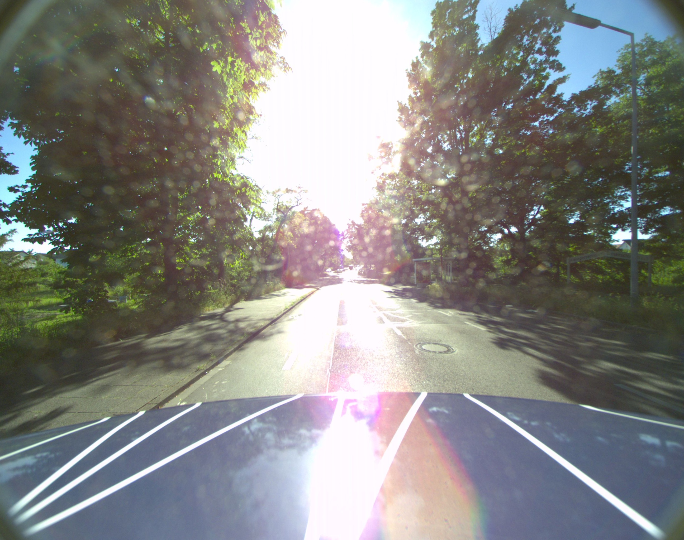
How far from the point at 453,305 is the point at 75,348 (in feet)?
38.9

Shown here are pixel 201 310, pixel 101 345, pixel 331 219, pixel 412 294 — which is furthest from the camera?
pixel 331 219

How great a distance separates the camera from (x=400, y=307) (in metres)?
10.5

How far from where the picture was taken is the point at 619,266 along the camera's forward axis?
17577mm

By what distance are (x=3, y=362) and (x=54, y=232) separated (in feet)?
16.1

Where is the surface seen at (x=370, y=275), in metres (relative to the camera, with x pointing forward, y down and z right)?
(48.51, 0.57, 5.57)

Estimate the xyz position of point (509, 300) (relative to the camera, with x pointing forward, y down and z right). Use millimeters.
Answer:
(10544, 1233, 7309)

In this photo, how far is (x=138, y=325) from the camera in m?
6.21

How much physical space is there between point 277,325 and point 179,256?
6.80 m

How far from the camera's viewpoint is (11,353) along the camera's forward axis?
4.04 metres

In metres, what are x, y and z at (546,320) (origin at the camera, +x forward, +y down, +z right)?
(7.62, 1.52, 6.44)

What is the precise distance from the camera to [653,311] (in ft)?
19.9

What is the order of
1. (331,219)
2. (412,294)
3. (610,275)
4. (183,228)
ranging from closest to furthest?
(183,228), (412,294), (610,275), (331,219)

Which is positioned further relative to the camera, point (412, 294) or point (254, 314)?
point (412, 294)

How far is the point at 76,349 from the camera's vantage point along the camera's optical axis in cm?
471

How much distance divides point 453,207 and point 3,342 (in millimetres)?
16237

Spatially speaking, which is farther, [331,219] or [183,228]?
[331,219]

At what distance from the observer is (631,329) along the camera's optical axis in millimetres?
5862

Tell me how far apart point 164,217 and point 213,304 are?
374 centimetres

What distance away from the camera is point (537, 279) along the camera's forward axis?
67.3 ft

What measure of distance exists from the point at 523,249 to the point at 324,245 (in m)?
29.6

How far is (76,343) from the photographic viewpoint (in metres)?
4.73

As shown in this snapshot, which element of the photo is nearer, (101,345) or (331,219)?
(101,345)
